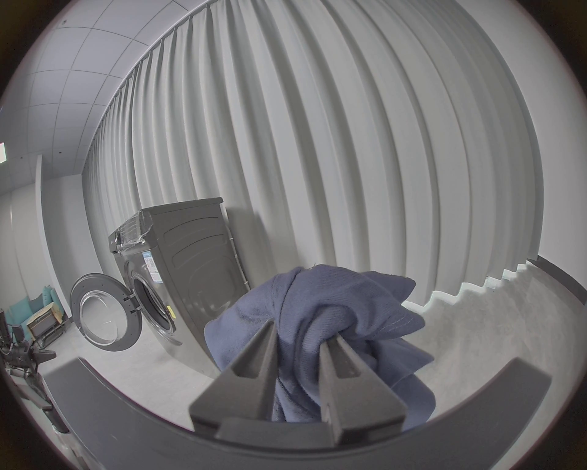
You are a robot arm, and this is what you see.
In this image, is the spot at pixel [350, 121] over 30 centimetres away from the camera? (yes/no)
yes
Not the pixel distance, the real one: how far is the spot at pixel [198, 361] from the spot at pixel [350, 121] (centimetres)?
roughly 135.5 centimetres
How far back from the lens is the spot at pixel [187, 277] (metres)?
roughly 0.496 metres
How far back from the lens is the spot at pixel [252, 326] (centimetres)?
roughly 8.9 centimetres
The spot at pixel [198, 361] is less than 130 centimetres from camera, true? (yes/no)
yes
